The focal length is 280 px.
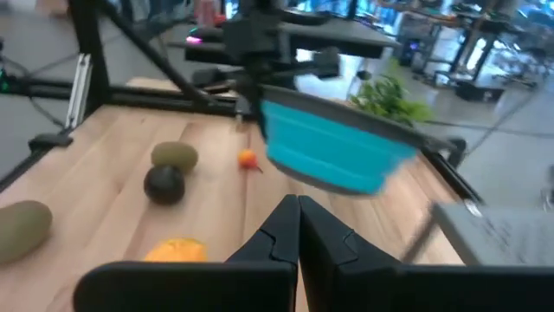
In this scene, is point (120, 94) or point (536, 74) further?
point (536, 74)

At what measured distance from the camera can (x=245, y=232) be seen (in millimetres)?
380

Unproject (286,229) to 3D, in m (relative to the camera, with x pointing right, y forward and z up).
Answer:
(0.003, 0.075, -0.019)

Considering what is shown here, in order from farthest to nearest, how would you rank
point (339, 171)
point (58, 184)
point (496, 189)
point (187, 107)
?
point (496, 189)
point (187, 107)
point (58, 184)
point (339, 171)

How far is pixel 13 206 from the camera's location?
1.016 feet

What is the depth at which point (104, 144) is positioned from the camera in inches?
19.86

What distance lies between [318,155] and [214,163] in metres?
0.284

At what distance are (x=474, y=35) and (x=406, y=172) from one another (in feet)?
14.691

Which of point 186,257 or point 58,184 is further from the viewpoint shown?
point 58,184

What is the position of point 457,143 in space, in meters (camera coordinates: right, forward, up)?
(0.400, 0.612, 0.032)

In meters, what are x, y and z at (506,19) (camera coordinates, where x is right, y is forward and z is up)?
(3.081, 3.704, 1.840)

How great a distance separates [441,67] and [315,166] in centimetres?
493.9

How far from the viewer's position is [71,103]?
541mm

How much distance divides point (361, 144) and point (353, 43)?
0.822 meters

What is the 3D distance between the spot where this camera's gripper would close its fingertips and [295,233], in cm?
3.6

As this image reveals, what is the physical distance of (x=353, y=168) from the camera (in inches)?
9.97

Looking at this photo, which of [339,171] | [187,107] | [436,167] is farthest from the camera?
[187,107]

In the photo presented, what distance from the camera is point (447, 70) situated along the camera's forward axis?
421.3 cm

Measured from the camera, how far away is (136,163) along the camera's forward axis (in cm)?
47.1

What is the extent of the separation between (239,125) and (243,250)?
1.886 ft

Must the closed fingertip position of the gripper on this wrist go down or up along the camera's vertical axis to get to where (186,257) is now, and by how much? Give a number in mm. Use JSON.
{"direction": "down", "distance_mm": 85}

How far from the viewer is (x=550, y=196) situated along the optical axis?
2.178 meters

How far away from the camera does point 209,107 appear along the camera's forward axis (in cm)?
64.5

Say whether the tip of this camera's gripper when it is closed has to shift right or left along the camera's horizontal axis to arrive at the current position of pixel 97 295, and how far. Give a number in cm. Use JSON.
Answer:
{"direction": "left", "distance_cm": 3.3}

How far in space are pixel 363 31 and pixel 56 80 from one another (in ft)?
3.193

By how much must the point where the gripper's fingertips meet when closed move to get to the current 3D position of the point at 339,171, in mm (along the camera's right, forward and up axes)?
(49, 148, 7)

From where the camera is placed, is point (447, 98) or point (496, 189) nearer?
point (496, 189)
